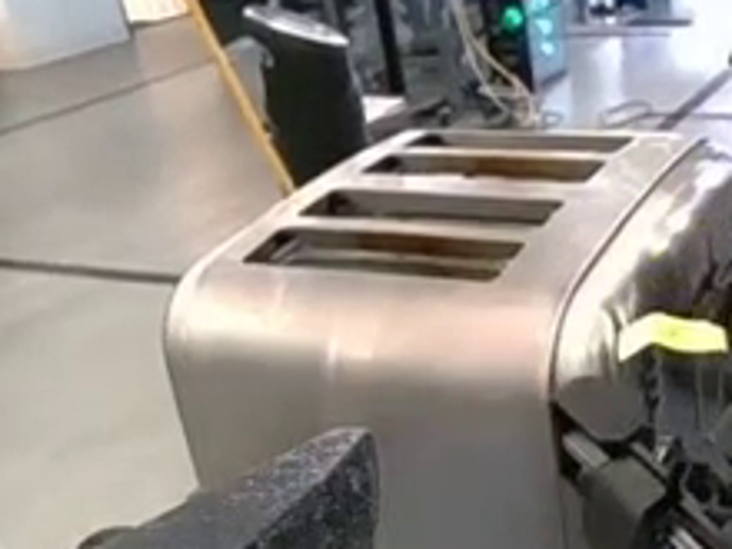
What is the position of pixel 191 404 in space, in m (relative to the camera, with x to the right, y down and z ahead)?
(-0.080, 0.063, 0.556)

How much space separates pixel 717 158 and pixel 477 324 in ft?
0.678

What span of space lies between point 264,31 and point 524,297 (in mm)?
1197

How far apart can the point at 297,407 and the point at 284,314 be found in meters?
0.043

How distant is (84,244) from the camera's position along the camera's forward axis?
4.146m

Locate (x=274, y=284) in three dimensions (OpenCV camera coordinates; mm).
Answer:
(-39, 5, 532)

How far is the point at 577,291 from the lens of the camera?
18.13 inches

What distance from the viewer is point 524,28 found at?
4.448 metres

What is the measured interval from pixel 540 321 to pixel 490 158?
0.197 m

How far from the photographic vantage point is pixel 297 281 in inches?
20.72

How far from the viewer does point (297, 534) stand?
0.288ft

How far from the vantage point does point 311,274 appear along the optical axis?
52.8 centimetres

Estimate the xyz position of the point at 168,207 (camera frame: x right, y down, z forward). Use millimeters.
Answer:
(-702, -245, 4360)

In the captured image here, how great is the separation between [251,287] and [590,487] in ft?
0.759

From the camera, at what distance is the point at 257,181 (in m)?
4.493

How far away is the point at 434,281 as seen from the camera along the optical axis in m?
0.494

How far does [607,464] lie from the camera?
0.357 m
